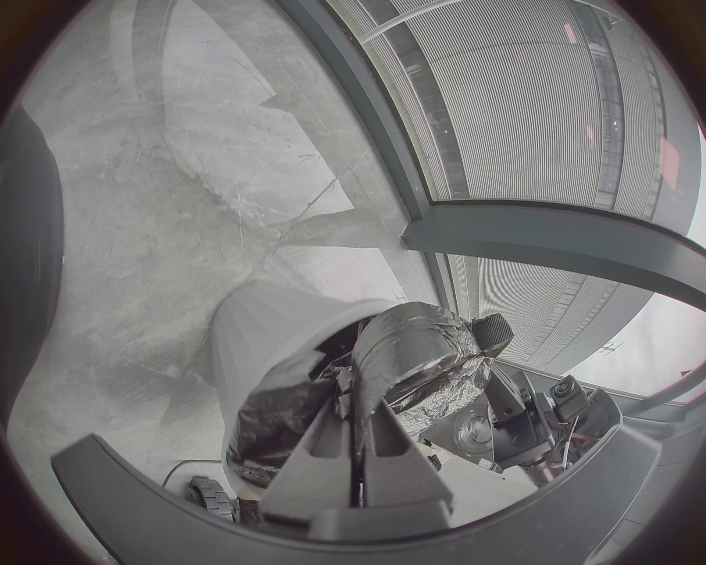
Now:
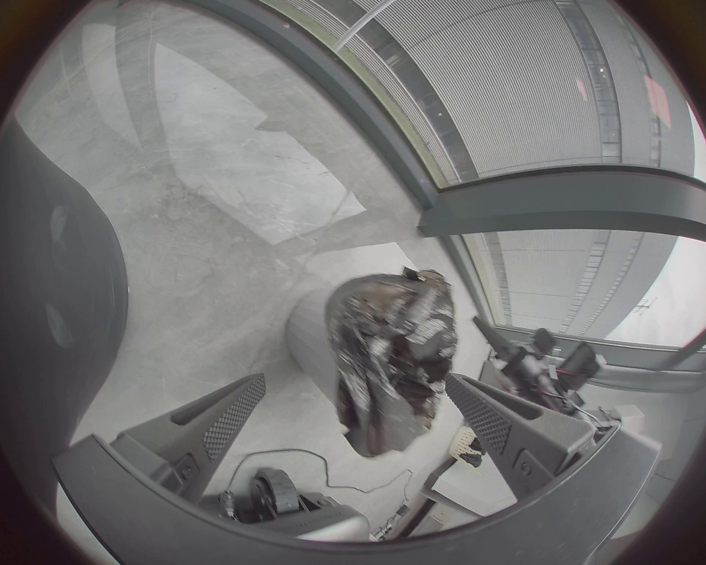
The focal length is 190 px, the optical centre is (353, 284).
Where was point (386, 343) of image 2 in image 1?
moved
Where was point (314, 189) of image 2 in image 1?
[290, 172]
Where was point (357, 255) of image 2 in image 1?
[328, 257]
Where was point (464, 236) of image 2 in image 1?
[449, 255]
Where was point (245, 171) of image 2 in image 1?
[212, 136]
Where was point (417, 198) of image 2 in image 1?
[407, 206]
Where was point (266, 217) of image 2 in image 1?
[225, 195]
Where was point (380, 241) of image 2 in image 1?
[357, 245]
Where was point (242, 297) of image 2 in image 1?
[181, 287]
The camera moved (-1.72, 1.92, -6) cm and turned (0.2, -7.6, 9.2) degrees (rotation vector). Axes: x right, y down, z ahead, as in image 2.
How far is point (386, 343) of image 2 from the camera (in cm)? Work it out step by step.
Match in image 1: it moved, so can't triangulate
Depth by eye ≈ 17.0 cm
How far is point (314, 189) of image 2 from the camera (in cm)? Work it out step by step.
Match in image 1: (290, 172)
Lens distortion: too large to triangulate
Depth by eye ≈ 37.1 cm
